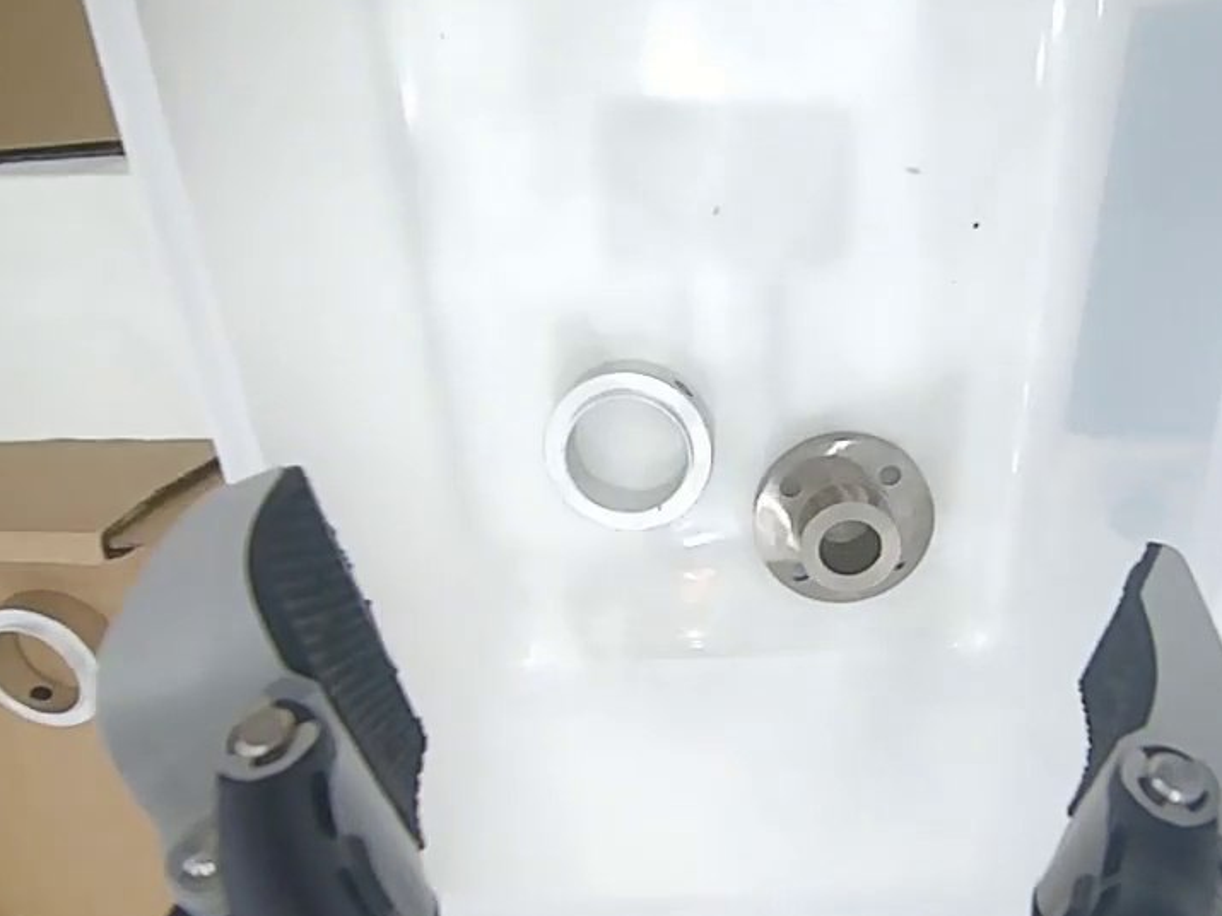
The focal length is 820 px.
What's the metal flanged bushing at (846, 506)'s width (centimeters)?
Looks like 5.5 cm.
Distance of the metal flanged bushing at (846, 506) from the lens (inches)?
It's 9.3 in away.
